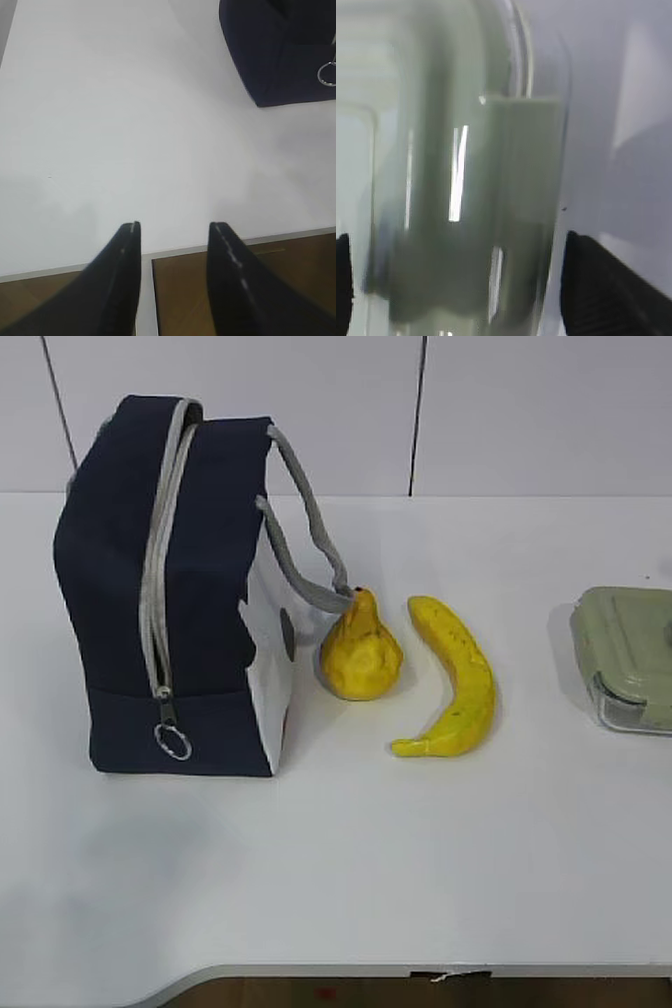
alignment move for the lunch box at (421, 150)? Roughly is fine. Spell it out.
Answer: left by one centimetre; up by three centimetres
